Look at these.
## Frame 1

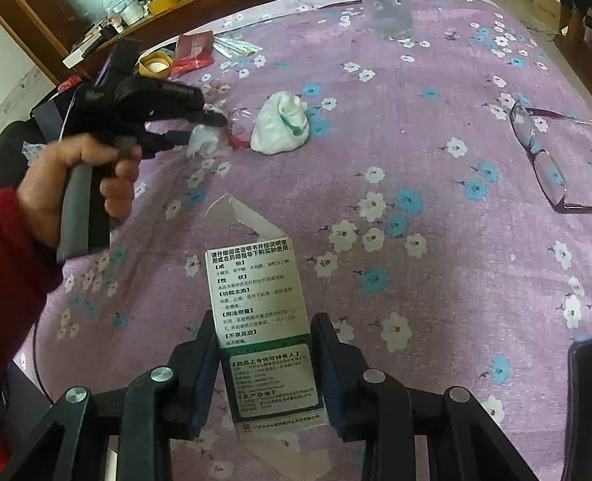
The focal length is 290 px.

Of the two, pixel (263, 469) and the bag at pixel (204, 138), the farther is the bag at pixel (204, 138).
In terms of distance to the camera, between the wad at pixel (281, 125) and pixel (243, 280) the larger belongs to the wad at pixel (281, 125).
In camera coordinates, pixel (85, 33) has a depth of 84.9 cm.
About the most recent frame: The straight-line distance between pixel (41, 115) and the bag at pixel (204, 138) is 126.6 cm.
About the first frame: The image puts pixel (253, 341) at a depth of 10.1 cm.
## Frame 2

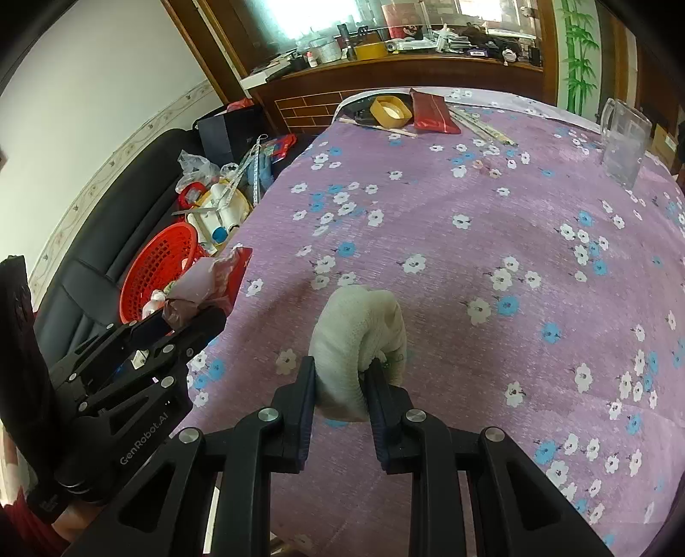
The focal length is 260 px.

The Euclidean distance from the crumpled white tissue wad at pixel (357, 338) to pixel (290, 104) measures 121.2 cm.
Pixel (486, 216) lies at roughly 26.7 cm from the camera.
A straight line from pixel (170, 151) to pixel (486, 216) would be 135.4 cm long.
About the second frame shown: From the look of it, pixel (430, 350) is 21.7 cm from the camera.
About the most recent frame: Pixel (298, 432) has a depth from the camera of 7.1 cm.
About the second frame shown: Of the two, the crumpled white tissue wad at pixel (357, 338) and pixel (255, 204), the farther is pixel (255, 204).
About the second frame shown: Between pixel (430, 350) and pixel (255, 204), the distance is 83.4 cm.
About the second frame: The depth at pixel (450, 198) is 29.5 cm.
